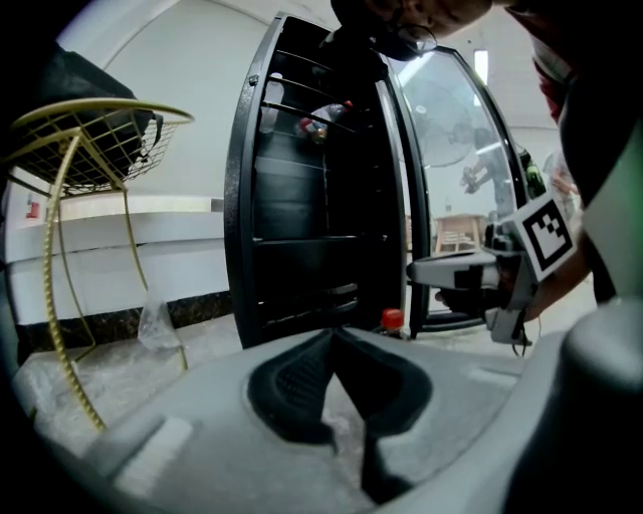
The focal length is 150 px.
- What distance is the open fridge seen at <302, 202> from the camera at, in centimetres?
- 54.7 centimetres
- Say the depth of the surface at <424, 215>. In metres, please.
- 0.290 metres
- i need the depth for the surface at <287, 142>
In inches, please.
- 19.7 inches
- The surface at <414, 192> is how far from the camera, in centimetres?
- 29.1 centimetres
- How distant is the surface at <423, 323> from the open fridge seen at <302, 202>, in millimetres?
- 549 millimetres
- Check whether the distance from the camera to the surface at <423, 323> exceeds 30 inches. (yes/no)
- No
